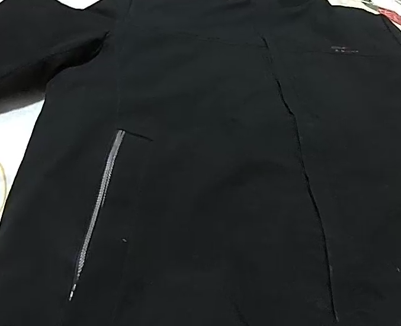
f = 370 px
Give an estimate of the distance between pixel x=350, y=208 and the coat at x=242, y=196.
roughly 0.080 m
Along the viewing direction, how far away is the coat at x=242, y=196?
roughly 0.248 m
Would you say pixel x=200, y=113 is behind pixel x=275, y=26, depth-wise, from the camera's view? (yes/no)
no
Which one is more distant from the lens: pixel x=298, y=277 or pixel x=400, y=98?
pixel x=400, y=98
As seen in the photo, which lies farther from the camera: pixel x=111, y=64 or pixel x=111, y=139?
pixel x=111, y=64
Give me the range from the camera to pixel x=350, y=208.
roughly 0.247 m
